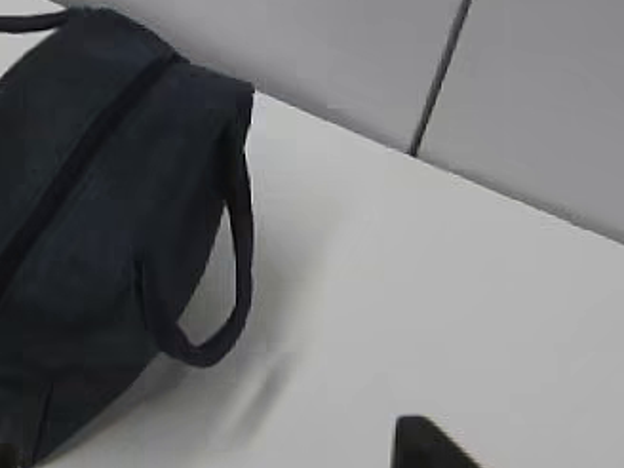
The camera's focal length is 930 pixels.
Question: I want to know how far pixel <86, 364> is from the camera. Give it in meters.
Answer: around 0.48 meters

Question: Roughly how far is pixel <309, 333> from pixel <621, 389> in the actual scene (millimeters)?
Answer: around 210 millimeters

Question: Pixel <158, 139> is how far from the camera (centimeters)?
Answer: around 47 centimeters

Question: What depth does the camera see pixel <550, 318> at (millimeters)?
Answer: around 680 millimeters

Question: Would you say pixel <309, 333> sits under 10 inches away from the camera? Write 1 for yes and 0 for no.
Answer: 0

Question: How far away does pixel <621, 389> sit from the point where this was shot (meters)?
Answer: around 0.65 meters

